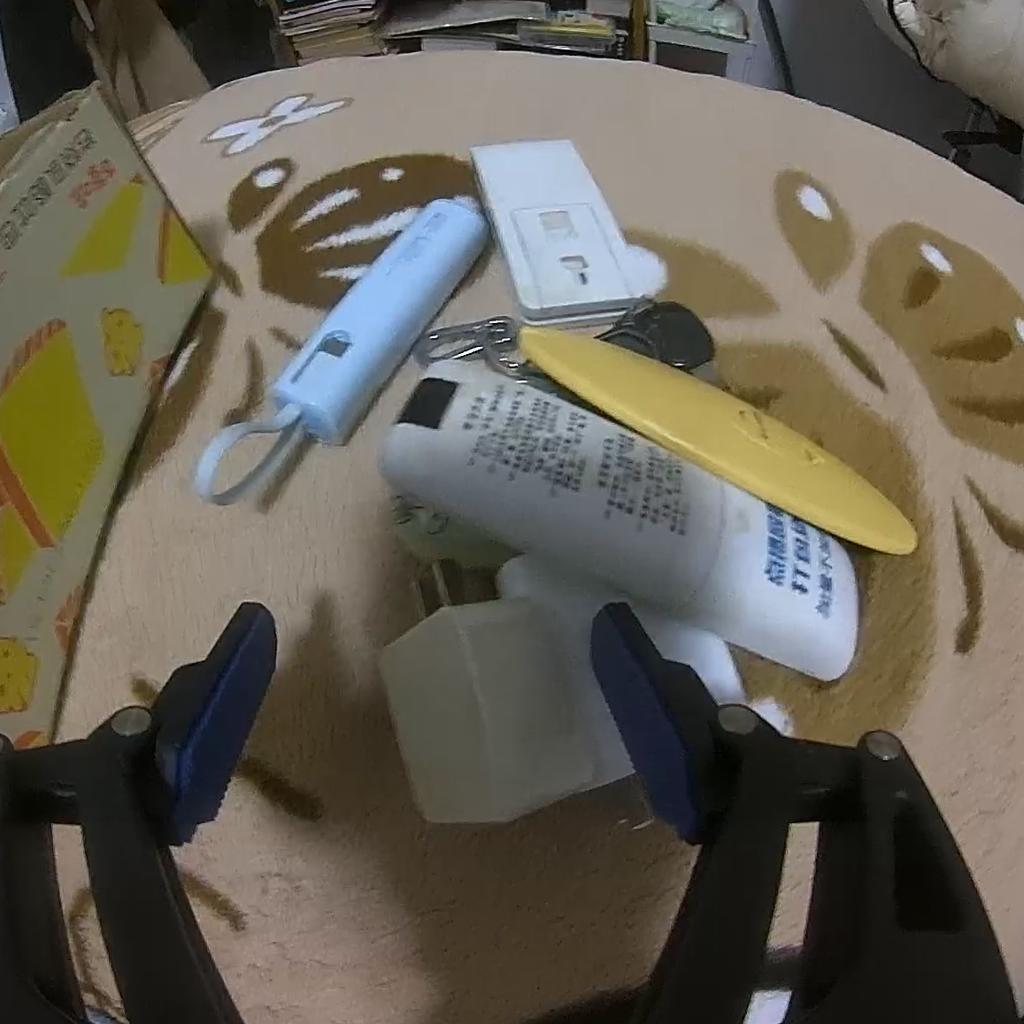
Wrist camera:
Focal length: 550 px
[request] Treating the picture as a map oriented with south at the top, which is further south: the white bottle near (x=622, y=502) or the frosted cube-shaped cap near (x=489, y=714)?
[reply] The white bottle.
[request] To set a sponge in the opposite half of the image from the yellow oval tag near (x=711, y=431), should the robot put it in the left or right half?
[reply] Left.
